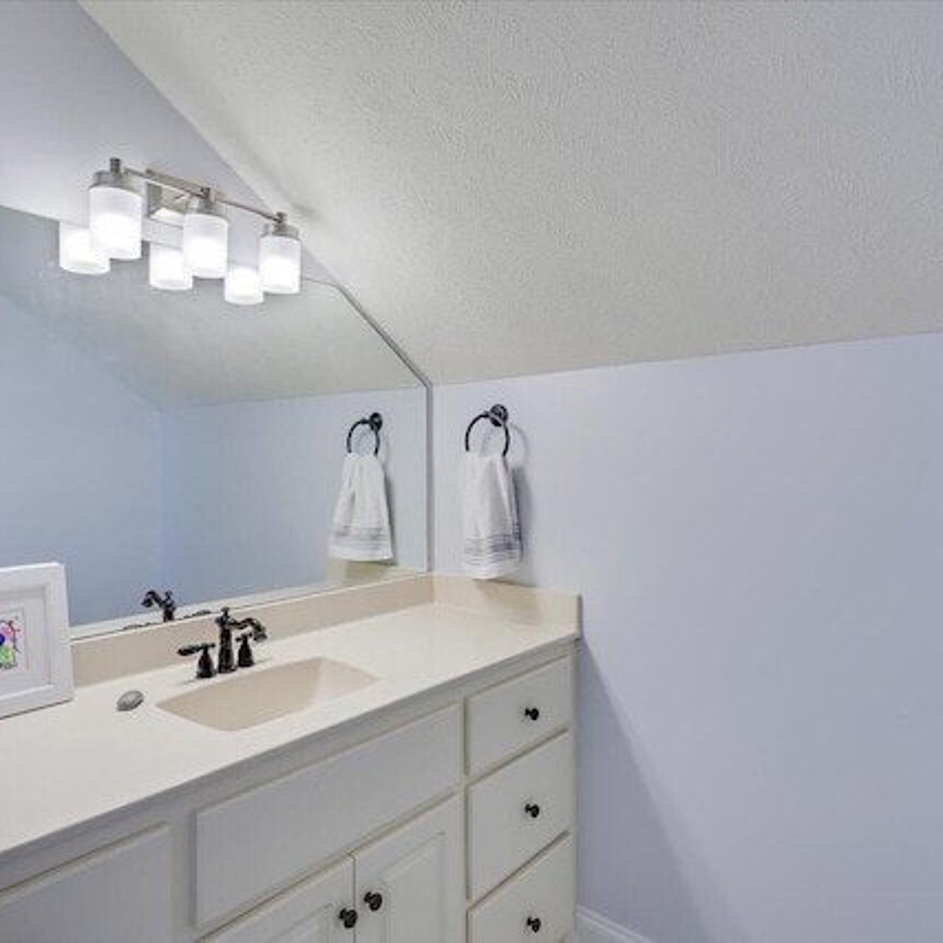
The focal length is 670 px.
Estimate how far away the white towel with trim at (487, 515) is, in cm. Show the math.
Opposite edges: (488, 453), (493, 579)
True size ≈ 34.5 cm
Apparent size = √((493 − 488)² + (579 − 453)²) = 126 px
Distance = focal length × true size / apparent size = 670 × 34.5 / 126 = 183.5 cm
